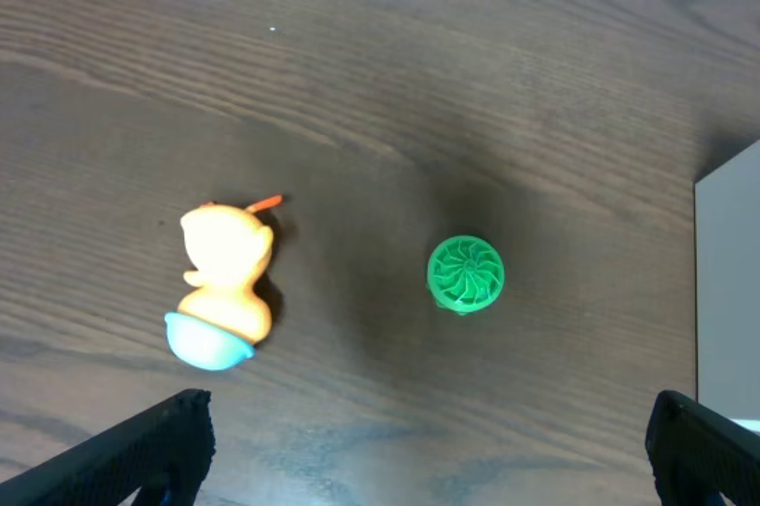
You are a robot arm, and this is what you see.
Query: Measuring each object's horizontal distance from the right edge of the image, which is farther, the yellow duck toy at pixel column 218, row 323 or the green round toy at pixel column 466, row 271?
Result: The yellow duck toy
Query: If this photo were rotated 90 degrees counterclockwise, would the yellow duck toy at pixel column 218, row 323 be below or above the green round toy at pixel column 466, row 271?
Result: Below
